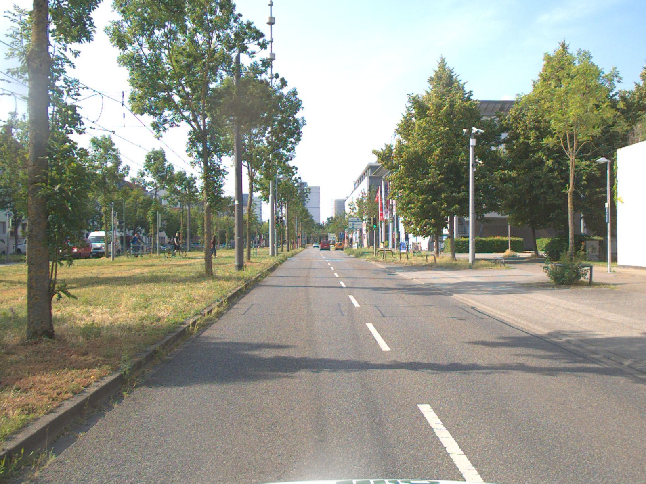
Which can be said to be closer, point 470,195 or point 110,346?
point 110,346

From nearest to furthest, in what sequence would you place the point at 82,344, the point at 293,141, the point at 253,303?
the point at 82,344, the point at 253,303, the point at 293,141

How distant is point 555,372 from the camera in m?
7.65

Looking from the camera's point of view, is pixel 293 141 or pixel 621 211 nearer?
pixel 621 211

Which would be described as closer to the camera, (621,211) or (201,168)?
(201,168)

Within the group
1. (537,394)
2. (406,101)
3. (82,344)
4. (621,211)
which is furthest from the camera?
(406,101)

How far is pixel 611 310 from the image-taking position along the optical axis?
13368mm

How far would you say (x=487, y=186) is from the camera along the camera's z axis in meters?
38.3

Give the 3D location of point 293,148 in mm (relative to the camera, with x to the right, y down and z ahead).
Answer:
(-1560, -4811, 35122)

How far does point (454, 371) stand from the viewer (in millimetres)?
7599

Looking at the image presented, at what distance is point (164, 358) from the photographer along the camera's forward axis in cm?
829

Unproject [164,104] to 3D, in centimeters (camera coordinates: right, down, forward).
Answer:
(-515, -427, 2146)

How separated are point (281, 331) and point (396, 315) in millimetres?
3421

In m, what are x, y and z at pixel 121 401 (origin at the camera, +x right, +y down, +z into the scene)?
(-1.88, 1.42, 6.19)

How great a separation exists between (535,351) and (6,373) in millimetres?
6741

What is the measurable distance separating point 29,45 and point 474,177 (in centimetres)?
3257

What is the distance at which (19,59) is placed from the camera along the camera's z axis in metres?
8.07

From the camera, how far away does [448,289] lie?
65.3 ft

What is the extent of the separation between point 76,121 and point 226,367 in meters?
3.38

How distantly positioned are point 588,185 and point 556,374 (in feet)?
107

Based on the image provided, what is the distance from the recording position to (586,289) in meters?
18.3

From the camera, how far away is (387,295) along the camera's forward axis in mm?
17909

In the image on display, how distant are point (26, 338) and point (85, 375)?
1933mm
